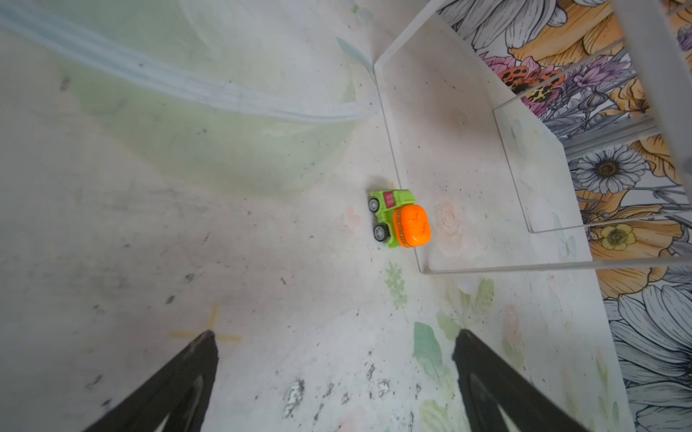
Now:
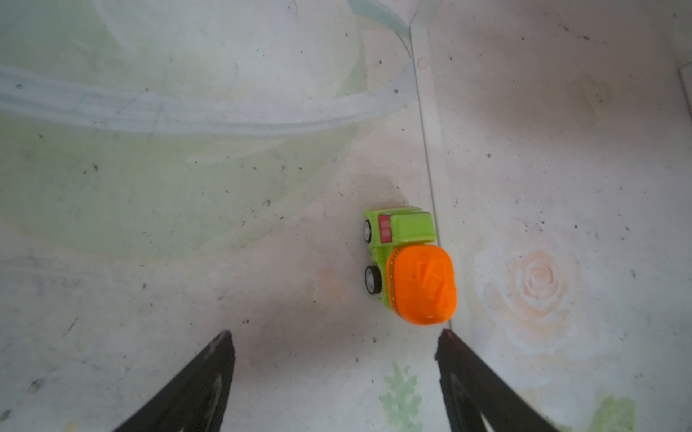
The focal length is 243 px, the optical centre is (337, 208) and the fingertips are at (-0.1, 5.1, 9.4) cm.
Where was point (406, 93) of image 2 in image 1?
[376, 105]
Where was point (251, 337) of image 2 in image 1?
[315, 246]
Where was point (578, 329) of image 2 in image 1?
[467, 244]
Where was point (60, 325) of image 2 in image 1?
[198, 238]
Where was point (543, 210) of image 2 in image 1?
[446, 179]
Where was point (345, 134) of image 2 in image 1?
[349, 126]
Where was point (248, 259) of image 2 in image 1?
[306, 198]
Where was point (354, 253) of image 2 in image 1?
[362, 198]
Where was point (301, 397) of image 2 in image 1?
[346, 281]
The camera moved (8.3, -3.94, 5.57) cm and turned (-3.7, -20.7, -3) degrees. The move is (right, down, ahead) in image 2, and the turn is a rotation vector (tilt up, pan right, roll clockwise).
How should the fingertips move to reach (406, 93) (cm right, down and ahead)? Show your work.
Same point in image 1: (376, 105)
Lens distortion: small
Corrected for the turn = (376, 105) rotated by (3.7, 20.7, 3) degrees = (487, 74)
Shift in x = 487 - 406 = 81 px
Pixels from centre = 487 - 337 = 150 px
Depth = (focal length * move right - pixels from centre * move ahead) / shift = (243 * 8.3 - 150 * 5.57) / 81 = (2016.9 - 835.5) / 81 = 1181.4 / 81 = 14.6 cm
Right of the camera ≈ 4.2 cm
Down from the camera ≈ -6.4 cm
From the fingertips = (right, down, depth) - fingertips = (4.2, -6.4, 14.6) - (-0.1, 5.1, 9.4) = (4.3, -11.5, 5.2) cm
Would closing now pinch that exact spot? no
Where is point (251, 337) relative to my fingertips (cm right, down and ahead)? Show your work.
Same point in image 1: (315, 246)
Lens distortion: small
Corrected for the turn = (315, 246) rotated by (3.7, 20.7, 3) degrees = (403, 232)
Shift in x = 403 - 251 = 152 px
Pixels from centre = 403 - 337 = 66 px
Depth = (focal length * move right - pixels from centre * move ahead) / shift = (243 * 8.3 - 66 * 5.57) / 152 = (2016.9 - 367.62) / 152 = 1649.28 / 152 = 10.9 cm
Right of the camera ≈ -3.9 cm
Down from the camera ≈ 5.4 cm
From the fingertips = (right, down, depth) - fingertips = (-3.9, 5.4, 10.9) - (-0.1, 5.1, 9.4) = (-3.8, 0.3, 1.5) cm
Would closing now pinch that exact spot? maybe
